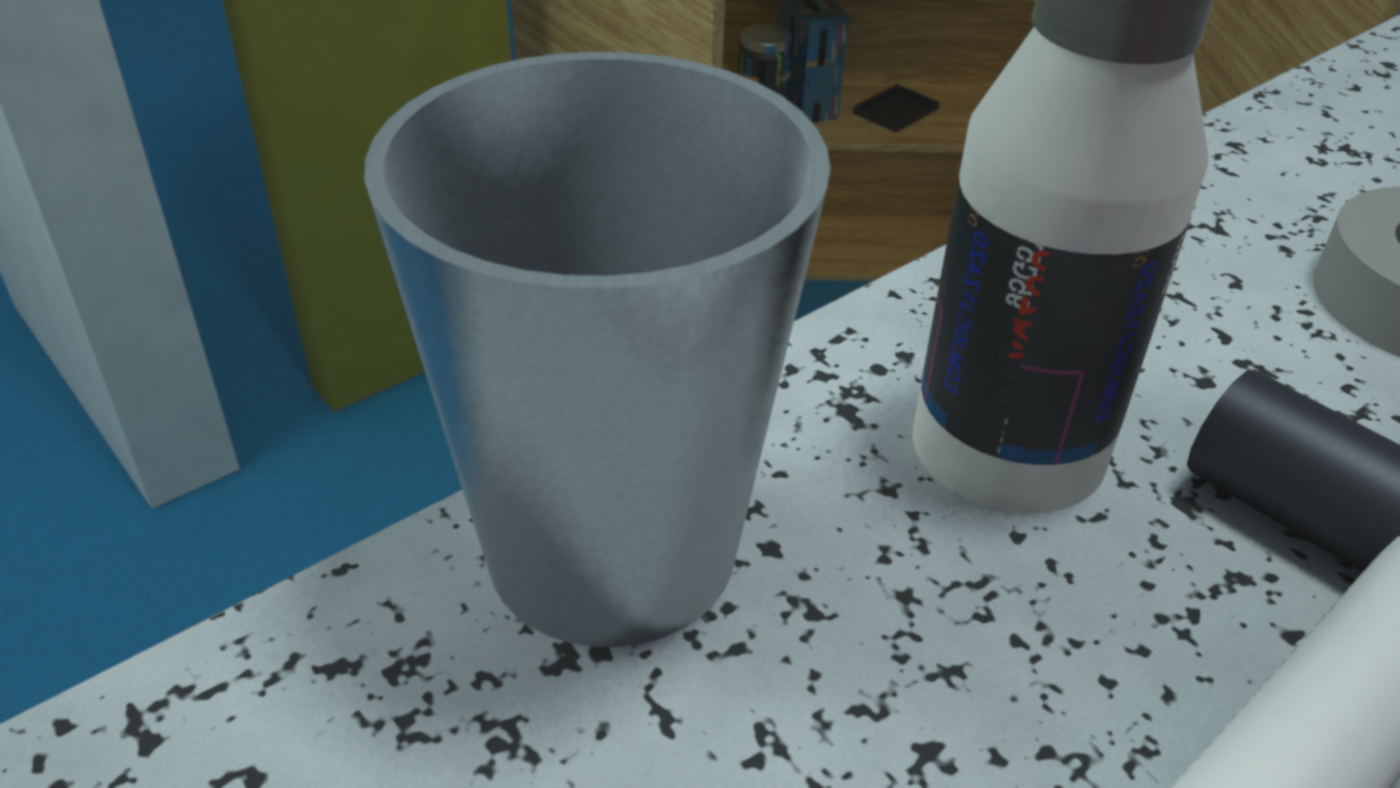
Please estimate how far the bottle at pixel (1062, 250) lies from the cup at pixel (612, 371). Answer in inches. 3.8 in
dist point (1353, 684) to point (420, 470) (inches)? 55.7 in
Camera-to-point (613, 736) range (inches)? 9.1 in
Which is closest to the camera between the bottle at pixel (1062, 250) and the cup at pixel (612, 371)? The cup
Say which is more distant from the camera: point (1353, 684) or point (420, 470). Point (420, 470)
